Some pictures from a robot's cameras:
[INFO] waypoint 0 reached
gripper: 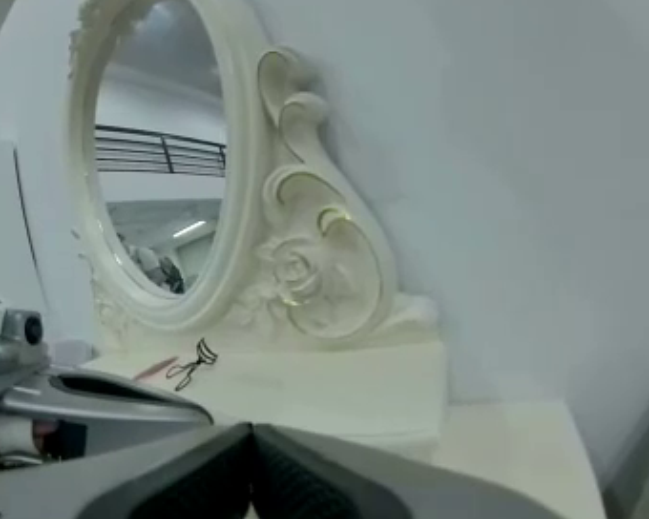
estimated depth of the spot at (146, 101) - 42.5 cm
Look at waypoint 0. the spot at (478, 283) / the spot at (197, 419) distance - 27.3 cm
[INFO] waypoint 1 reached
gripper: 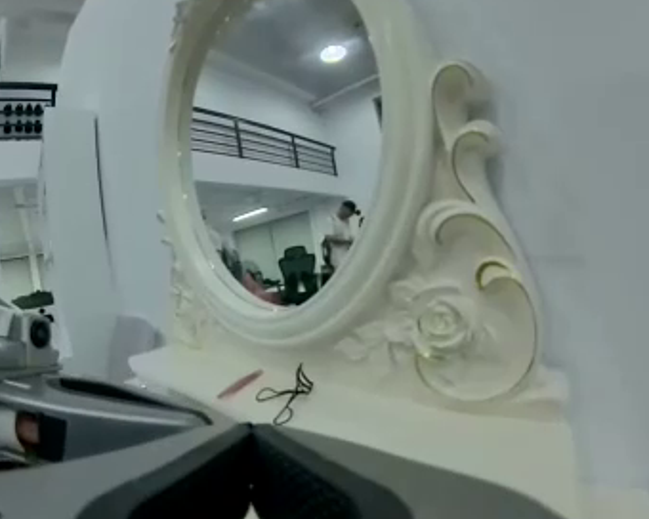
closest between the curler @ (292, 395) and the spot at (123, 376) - the curler @ (292, 395)
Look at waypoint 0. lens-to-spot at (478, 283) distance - 28.1 cm
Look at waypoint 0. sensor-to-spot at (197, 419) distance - 12.1 cm
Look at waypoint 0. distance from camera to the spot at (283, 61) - 26.7 cm
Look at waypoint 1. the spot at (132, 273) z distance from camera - 87.7 cm
